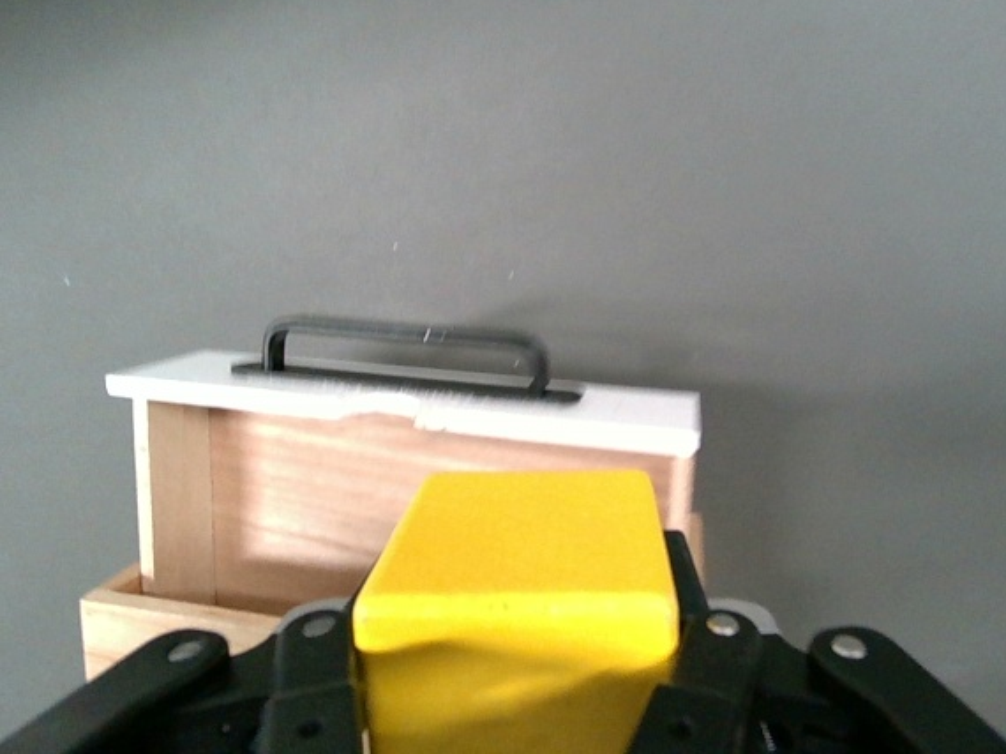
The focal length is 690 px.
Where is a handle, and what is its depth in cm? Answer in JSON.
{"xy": [526, 346], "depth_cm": 38.7}
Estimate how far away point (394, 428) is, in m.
0.409
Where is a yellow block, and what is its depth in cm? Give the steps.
Position in the image: (516, 613)
Edge pixels: (353, 612), (676, 612)
Size in the image = 676 − 353 = 323 px
True size ≈ 4.8 cm
Distance from the camera = focal length × true size ÷ size in the image = 690 × 4.8 ÷ 323 = 10.3 cm
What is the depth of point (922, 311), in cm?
47.2
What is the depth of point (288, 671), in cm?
10.4
